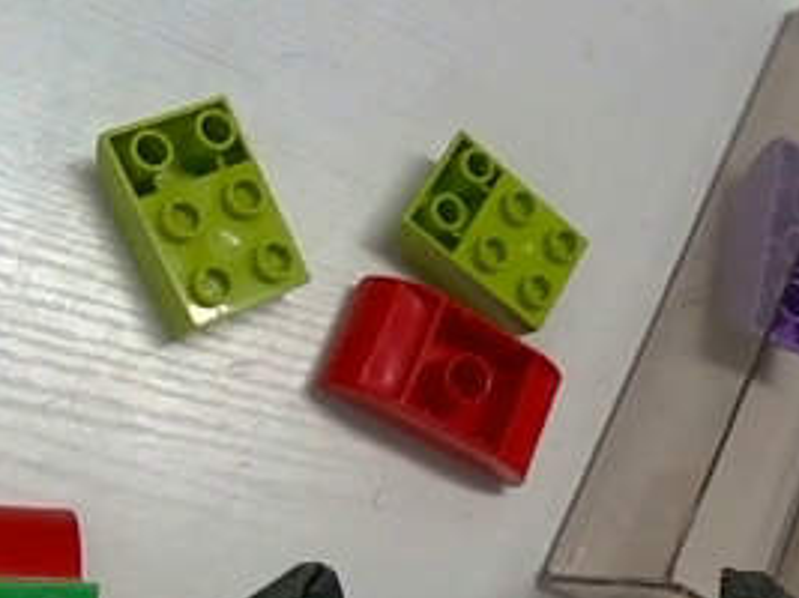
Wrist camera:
Q1. The purple lego at (782, 264) or the green brick at (190, 195): which one is nearer the camera?
A1. The green brick is closer to the camera.

Q2. Would a 8 cm slot accommodate the green brick at (190, 195) widthwise? Write 1 for yes and 0 for no.
A2. 1

Q3. For the log: distance between the green brick at (190, 195) and the purple lego at (782, 264)?
A3. Just about 16.6 cm.

